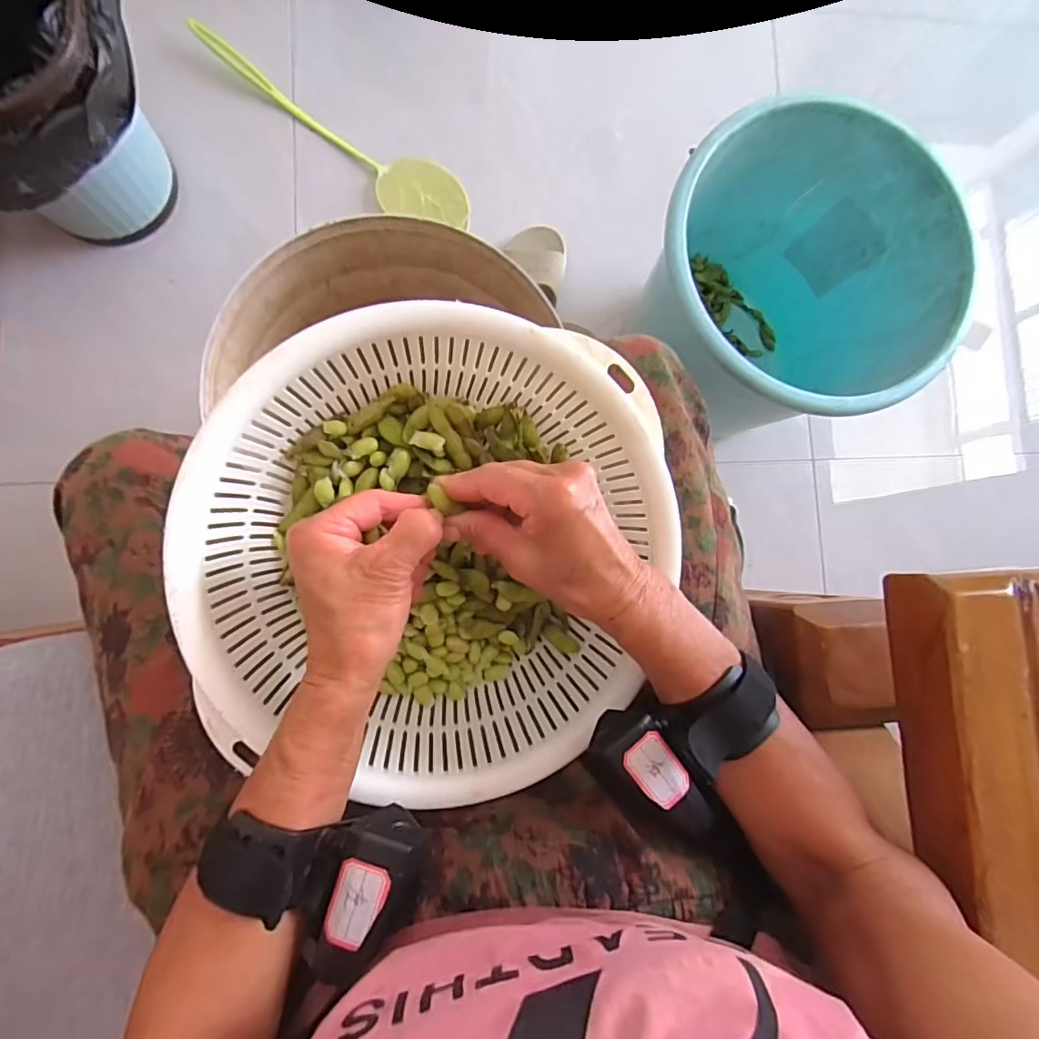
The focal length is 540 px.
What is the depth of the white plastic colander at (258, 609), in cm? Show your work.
Edges: (163, 554), (680, 554)
Physical span ~ 31.3 cm
Apparent span = 680 - 163 = 517 px
Depth = focal length * physical span / apparent span = 540 * 31.3 / 517 = 32.7 cm
